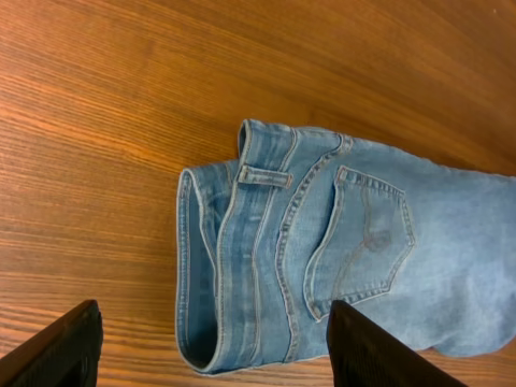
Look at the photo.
- Is the denim at (326, 219) leftward or rightward of the gripper?
- The answer is right.
- What is the forward (approach-axis) distance from the jaw tips to the denim at (326, 219) in centimetres?
- 21.0 centimetres along the approach axis.
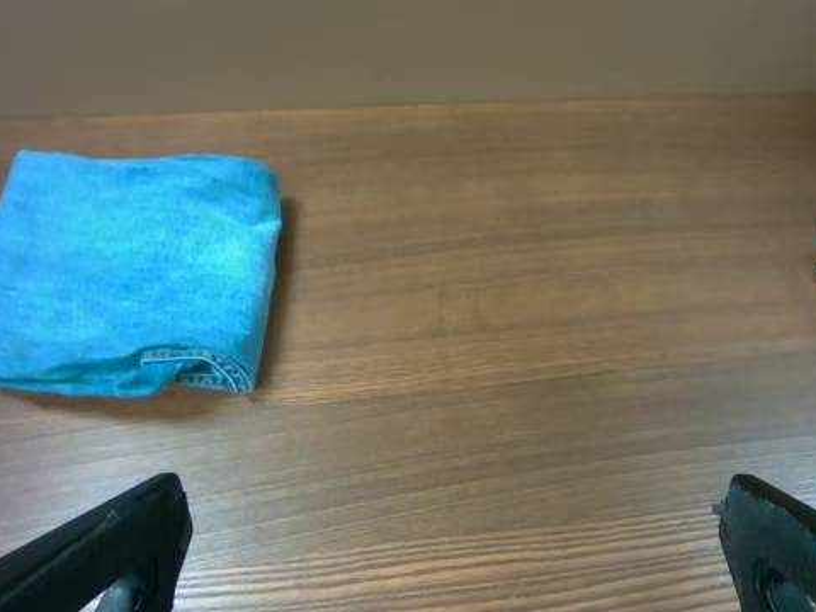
- Is the denim at (113, 306) leftward or rightward of the gripper?
- The answer is left.
- What is the forward (approach-axis) distance from the jaw tips to the denim at (113, 306) in centimetres?
- 32.0 centimetres along the approach axis.
